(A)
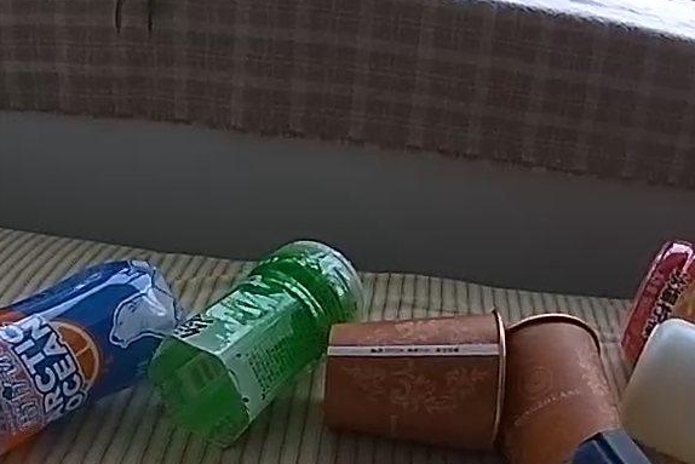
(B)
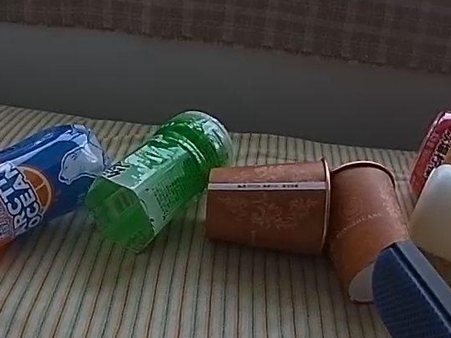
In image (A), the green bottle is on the left.
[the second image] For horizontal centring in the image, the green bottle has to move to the right.
